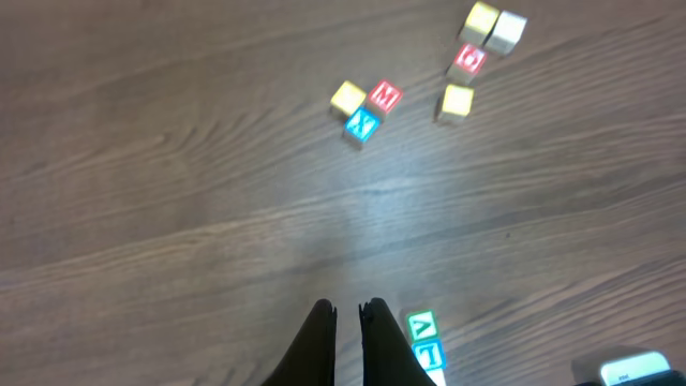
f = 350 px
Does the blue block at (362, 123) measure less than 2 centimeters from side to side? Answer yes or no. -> no
